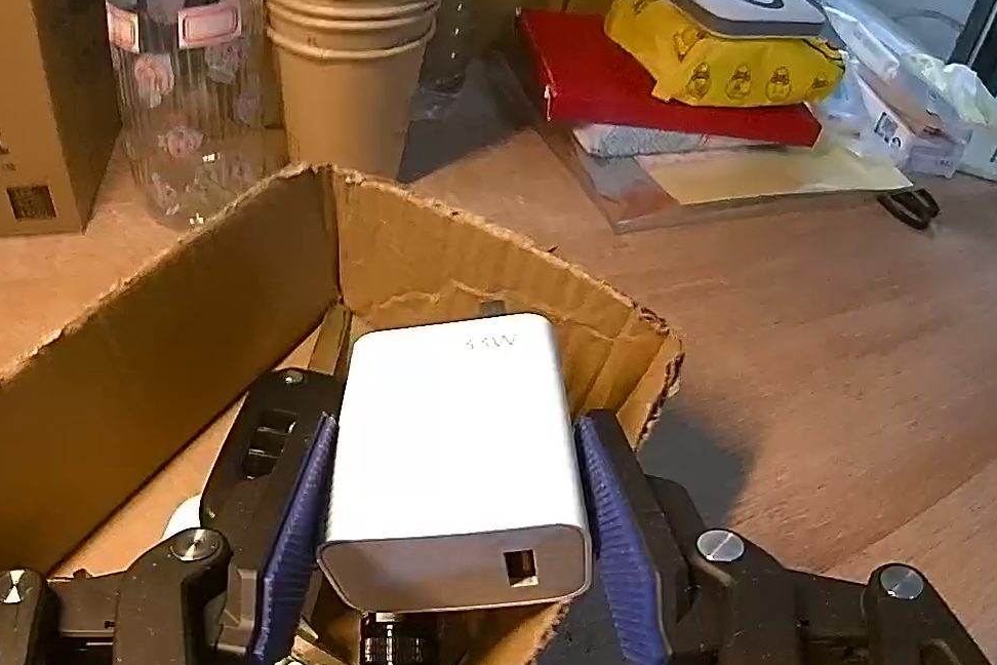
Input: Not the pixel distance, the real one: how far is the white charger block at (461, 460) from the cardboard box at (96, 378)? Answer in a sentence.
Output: I get 106 mm.
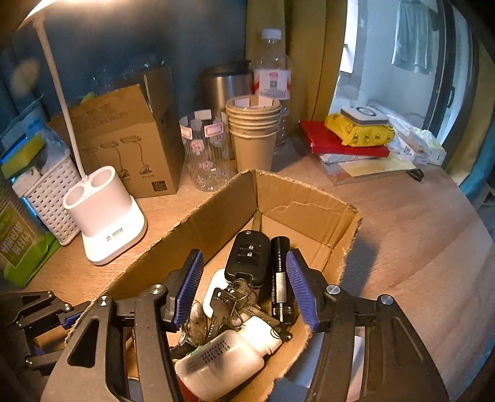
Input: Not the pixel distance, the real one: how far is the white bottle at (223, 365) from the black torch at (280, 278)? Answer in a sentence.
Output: I get 89 mm.
